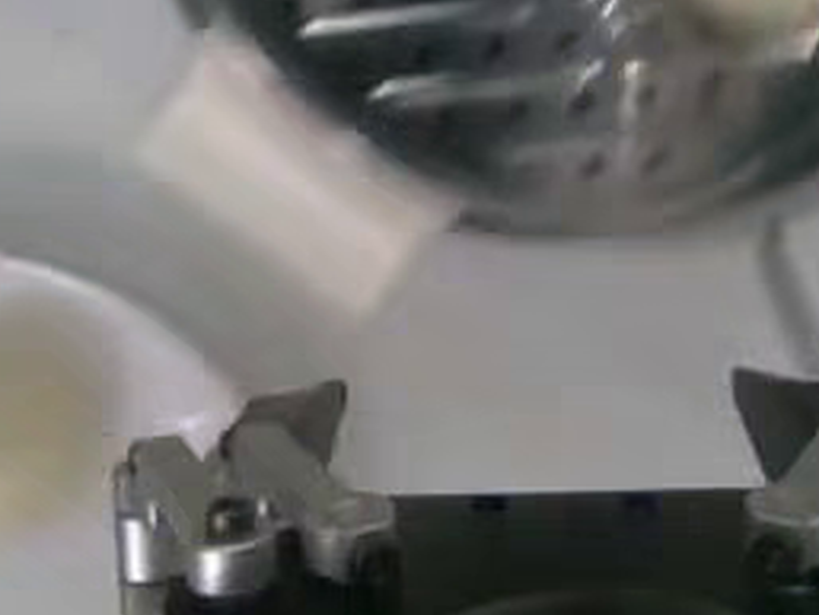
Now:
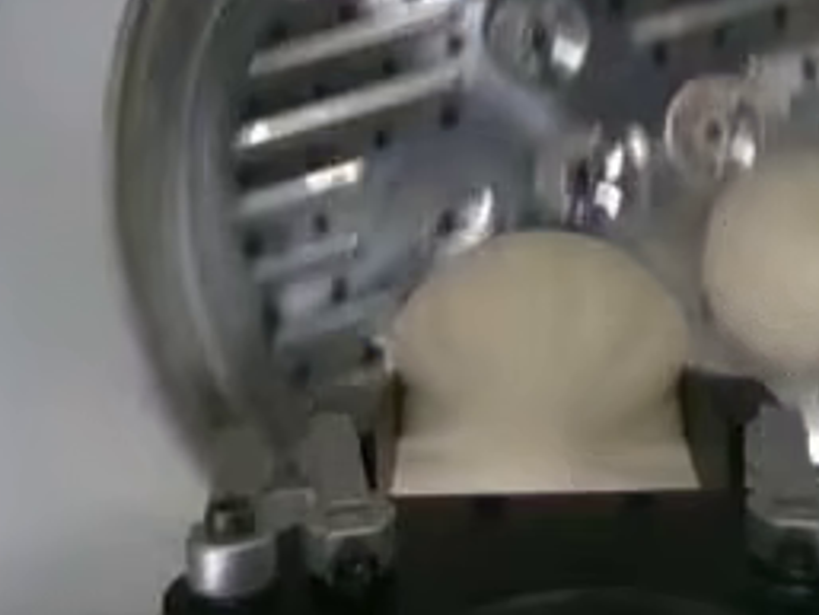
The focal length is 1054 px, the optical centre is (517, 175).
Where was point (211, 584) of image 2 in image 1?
on the gripper
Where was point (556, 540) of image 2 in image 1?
on the gripper
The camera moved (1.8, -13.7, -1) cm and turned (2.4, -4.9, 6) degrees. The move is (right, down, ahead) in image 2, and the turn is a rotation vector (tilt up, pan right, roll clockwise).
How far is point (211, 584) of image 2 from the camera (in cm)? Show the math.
In image 1: it moves with the camera, so can't triangulate
Estimated depth ≈ 14.8 cm
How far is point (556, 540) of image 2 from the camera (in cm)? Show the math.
In image 1: it moves with the camera, so can't triangulate
Estimated depth ≈ 15.9 cm
